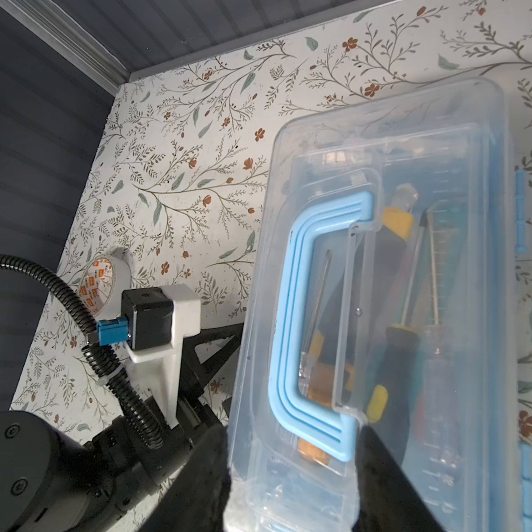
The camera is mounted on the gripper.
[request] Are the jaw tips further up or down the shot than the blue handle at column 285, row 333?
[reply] down
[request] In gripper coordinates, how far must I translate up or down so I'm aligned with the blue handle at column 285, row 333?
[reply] 1.0 in down
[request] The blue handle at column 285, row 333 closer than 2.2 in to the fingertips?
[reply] no
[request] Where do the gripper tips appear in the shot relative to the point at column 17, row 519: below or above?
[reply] above
